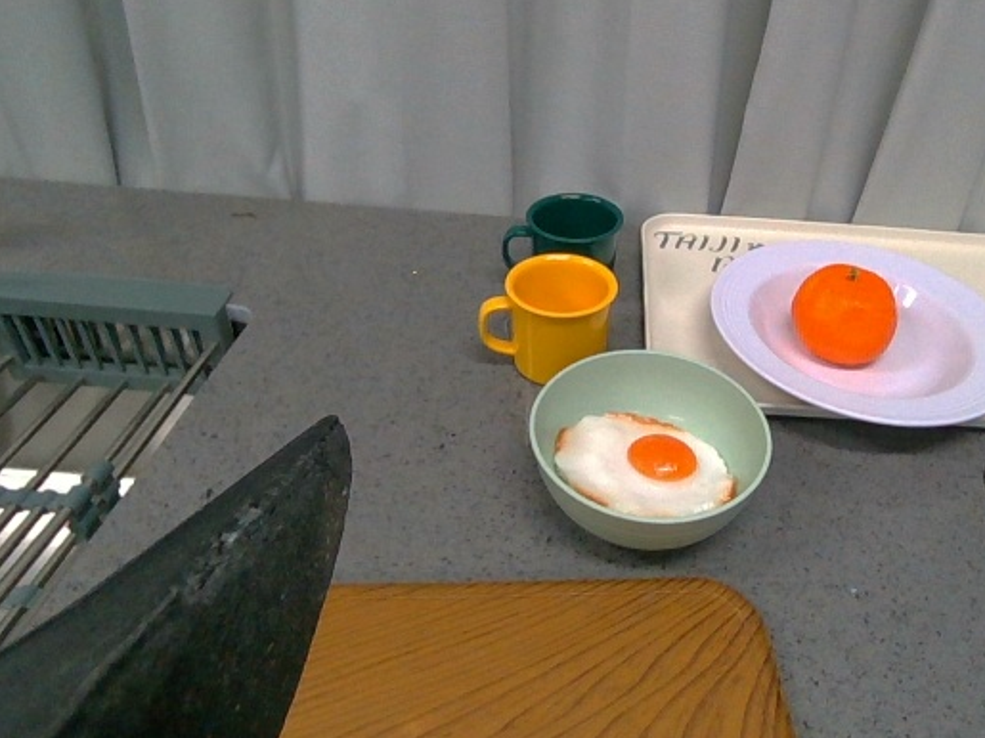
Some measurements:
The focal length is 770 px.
The physical width of the orange at <846, 314> comes out to 7.2 cm.
In this image, the depth of the plate is roughly 56.6 cm.
From the viewpoint of this photo, the orange at <846, 314> is 54.1 cm away.
